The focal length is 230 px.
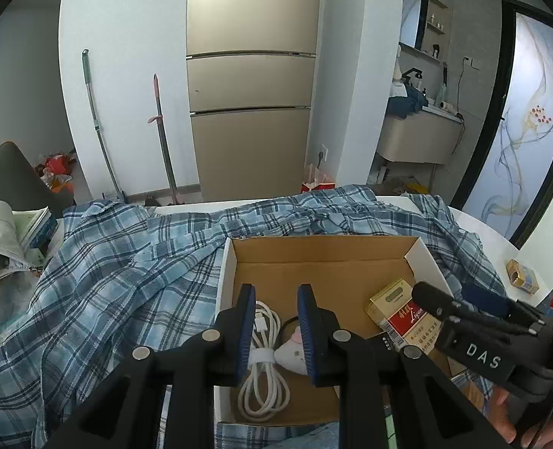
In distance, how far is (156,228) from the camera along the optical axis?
11.66 inches

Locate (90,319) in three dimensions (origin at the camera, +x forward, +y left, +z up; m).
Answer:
(0.169, 0.193, -0.096)

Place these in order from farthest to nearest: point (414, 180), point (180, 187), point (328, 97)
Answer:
point (414, 180) > point (180, 187) > point (328, 97)

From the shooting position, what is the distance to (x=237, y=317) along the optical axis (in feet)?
0.289

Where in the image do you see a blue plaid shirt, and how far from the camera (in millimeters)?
(124, 278), 220 millimeters

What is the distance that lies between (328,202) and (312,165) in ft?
3.879

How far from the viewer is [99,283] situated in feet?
0.669

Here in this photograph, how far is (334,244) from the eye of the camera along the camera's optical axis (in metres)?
0.264

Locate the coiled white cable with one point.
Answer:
(263, 384)

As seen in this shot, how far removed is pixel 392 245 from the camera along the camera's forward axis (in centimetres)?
27.1

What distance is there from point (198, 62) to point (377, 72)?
0.862 meters

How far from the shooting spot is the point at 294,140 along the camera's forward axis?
3.418 feet

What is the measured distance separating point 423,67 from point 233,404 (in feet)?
7.233

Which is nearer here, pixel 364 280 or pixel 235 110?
pixel 364 280

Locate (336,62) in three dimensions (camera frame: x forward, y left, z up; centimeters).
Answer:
(106.8, -33.9, 92.1)

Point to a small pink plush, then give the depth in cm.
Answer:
(294, 350), 17.1 cm

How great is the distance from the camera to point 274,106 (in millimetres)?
912

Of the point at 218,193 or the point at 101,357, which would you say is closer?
the point at 101,357

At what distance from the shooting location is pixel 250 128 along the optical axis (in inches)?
37.45

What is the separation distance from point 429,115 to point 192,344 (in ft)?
5.299
